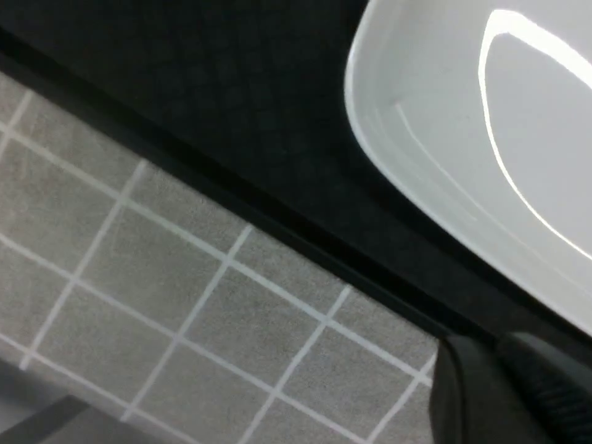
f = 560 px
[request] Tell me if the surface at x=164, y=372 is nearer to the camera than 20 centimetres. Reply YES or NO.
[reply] NO.
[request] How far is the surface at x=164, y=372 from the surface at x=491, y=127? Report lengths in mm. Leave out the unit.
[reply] 165
